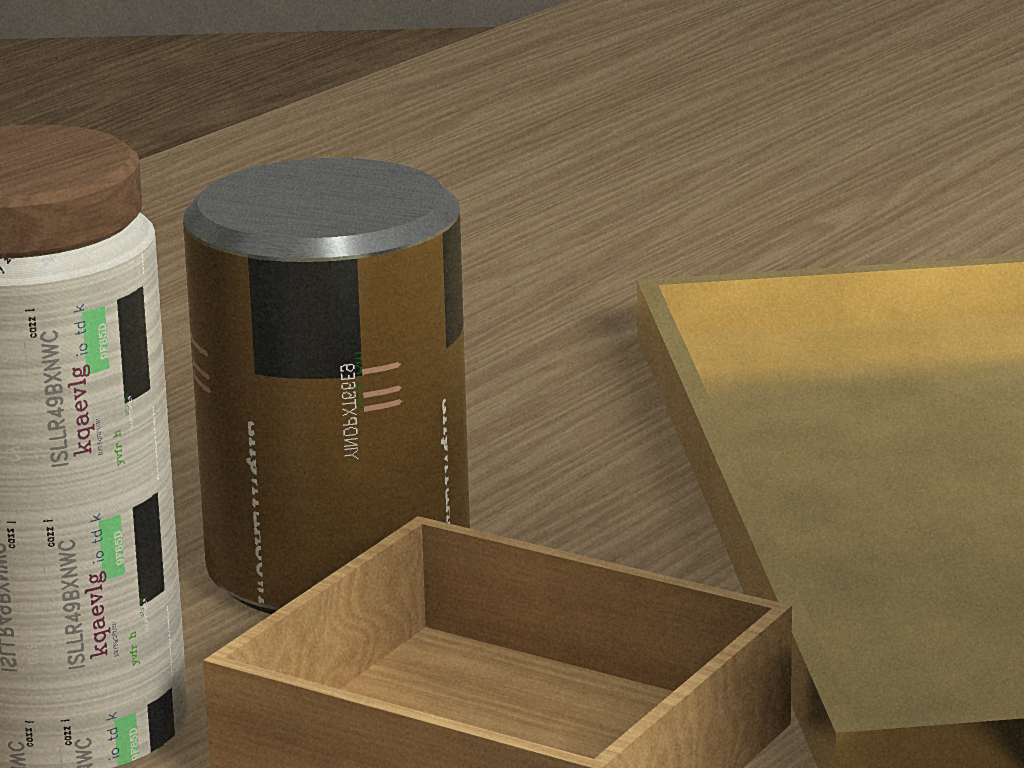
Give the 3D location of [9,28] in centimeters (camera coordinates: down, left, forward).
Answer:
(-42.2, 59.7, 381.1)

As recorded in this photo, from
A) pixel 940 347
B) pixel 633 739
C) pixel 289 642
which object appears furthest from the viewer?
pixel 940 347

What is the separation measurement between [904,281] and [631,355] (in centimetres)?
9.4

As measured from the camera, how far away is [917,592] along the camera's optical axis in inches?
34.26

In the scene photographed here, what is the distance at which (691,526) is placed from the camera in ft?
3.019

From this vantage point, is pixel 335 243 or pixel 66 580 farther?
pixel 335 243

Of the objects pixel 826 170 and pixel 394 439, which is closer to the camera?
pixel 394 439

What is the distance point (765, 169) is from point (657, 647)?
42.8cm

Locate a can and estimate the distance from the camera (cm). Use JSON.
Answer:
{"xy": [323, 367], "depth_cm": 83.7}

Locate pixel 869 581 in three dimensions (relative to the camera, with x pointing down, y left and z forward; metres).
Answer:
(0.054, -0.098, 0.877)

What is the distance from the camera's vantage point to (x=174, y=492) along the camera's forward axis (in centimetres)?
95.1

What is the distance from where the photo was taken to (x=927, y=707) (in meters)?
0.809

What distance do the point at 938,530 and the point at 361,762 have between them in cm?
21.9

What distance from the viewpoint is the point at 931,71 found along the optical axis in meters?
1.328

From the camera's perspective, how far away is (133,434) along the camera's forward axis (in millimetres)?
760

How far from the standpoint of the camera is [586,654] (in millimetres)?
832

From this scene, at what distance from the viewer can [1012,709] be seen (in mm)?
771

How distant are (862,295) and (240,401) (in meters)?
0.280
